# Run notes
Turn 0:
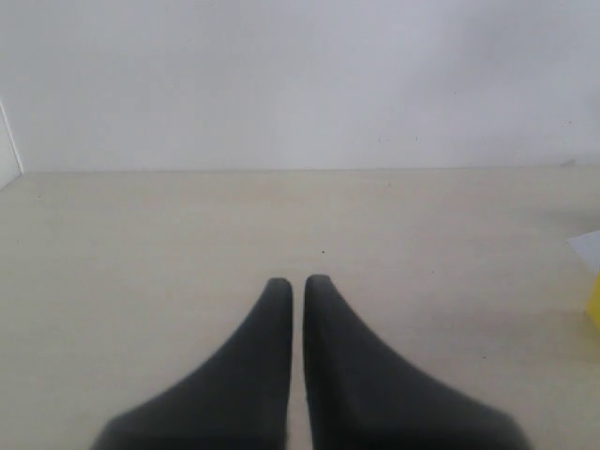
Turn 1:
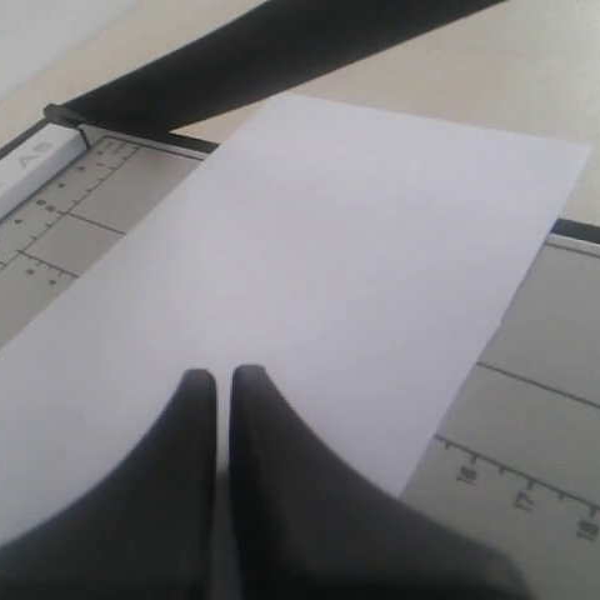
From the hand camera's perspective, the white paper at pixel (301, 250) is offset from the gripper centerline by 1.7 cm up.
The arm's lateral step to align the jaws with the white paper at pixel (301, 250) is 2.0 cm right.
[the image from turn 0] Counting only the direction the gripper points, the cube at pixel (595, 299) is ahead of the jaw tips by 25.8 cm.
